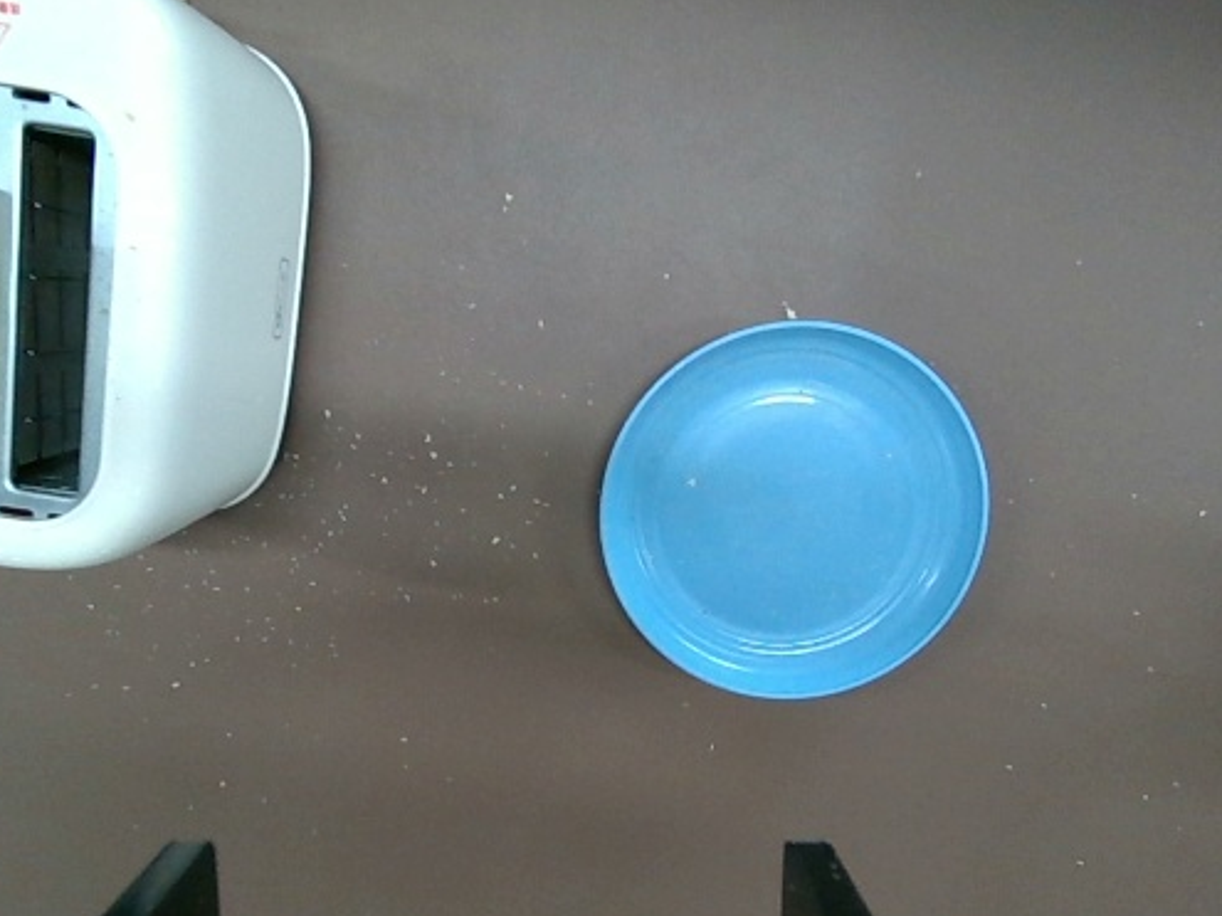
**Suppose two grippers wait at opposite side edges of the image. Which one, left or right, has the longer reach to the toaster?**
right

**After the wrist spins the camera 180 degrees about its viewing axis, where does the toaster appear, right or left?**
right

